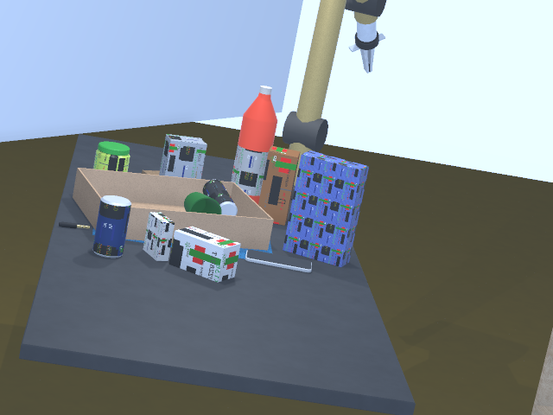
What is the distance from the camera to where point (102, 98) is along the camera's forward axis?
7362 mm

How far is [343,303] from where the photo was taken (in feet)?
10.488

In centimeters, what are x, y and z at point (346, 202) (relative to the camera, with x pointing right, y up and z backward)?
(15.9, 1.1, -341.7)

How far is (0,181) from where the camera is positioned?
6.217m

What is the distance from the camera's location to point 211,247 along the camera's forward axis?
10.391ft

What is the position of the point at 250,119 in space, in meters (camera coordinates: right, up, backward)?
(-0.066, 0.218, -3.726)

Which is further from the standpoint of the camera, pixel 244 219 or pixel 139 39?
pixel 139 39

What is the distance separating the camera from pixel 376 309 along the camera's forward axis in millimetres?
3193

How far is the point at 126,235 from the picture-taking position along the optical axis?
3342mm

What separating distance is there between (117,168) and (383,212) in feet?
11.094

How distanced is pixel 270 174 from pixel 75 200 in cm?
48.2

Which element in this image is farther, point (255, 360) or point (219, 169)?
point (219, 169)

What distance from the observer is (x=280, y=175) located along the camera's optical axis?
12.050ft

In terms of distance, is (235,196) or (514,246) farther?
(514,246)

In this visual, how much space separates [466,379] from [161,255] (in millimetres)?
1981

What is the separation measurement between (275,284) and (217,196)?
16.23 inches

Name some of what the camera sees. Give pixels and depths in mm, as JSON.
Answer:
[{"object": "can", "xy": [111, 226], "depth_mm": 3173}, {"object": "box", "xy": [158, 236], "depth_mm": 3229}]

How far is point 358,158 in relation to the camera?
7.936 m
